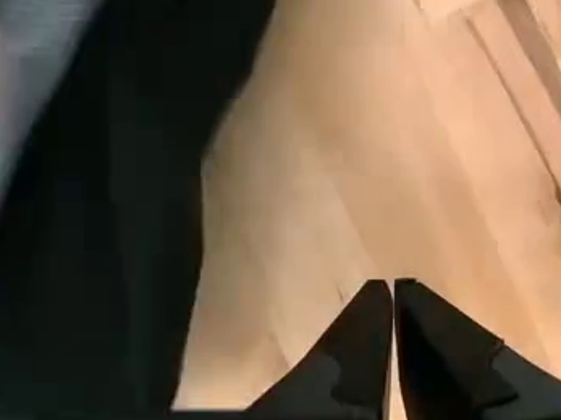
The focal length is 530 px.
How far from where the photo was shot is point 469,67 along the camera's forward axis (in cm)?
17.2

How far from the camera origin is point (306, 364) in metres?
0.069

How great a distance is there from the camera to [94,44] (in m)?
0.182

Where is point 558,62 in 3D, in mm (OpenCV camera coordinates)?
(92, -49, 164)

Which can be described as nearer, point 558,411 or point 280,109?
point 558,411

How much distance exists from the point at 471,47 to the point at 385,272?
83mm

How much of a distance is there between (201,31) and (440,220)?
0.105 m

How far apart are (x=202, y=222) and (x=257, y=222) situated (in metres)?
0.021

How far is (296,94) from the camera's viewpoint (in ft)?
0.621

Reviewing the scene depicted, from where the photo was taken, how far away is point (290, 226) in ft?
0.626

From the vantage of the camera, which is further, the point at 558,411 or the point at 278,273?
the point at 278,273

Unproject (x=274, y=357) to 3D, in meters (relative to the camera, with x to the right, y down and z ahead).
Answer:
(-0.002, 0.054, 0.194)

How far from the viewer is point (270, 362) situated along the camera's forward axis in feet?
0.636

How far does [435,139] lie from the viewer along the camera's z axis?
17.6 centimetres

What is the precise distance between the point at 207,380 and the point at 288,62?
12.2 centimetres

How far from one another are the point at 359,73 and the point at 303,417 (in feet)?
0.532

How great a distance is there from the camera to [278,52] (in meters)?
0.191

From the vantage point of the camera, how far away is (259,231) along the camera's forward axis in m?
0.194

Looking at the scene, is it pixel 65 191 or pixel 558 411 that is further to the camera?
pixel 65 191

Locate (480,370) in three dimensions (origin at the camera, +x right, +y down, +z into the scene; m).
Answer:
(0.026, 0.021, 0.064)
